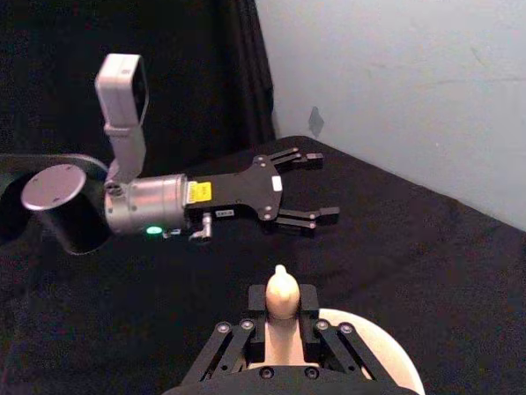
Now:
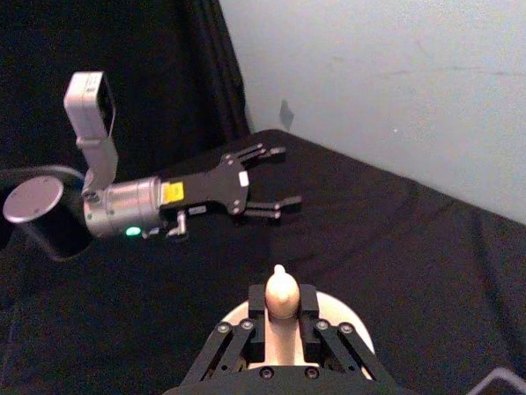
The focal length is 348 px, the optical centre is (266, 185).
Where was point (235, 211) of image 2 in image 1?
[266, 217]
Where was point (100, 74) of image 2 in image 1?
[136, 56]
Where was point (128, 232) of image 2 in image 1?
[148, 230]
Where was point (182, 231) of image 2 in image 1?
[208, 234]
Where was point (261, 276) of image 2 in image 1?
hidden
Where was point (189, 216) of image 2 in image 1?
[216, 219]
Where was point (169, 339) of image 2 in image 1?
[183, 348]
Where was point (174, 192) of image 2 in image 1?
[202, 192]
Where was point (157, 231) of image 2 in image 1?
[178, 232]
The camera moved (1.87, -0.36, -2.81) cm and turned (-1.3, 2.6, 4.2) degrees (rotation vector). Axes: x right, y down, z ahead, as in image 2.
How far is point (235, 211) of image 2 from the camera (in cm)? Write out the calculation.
Match in image 1: (266, 217)
Lens distortion: small
Corrected for the turn = (266, 217) rotated by (1.3, -2.6, -4.2) degrees = (252, 210)
Disparity in x = 252 - 235 = 17 px
Pixels from centre = 252 - 266 = -14 px
Depth = (focal length · move right - pixels from centre · move ahead) / disparity = (348 · 1.87 - (-14) · (-2.81)) / 17 = (650.76 - 39.34) / 17 = 611.42 / 17 = 36.0 cm
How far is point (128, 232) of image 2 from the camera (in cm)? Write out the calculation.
Match in image 1: (148, 230)
Lens distortion: small
Corrected for the turn = (148, 230) rotated by (1.3, -2.6, -4.2) degrees = (134, 232)
Disparity in x = 134 - 128 = 6 px, too small to triangulate
Depth by eye ≈ 37.0 cm
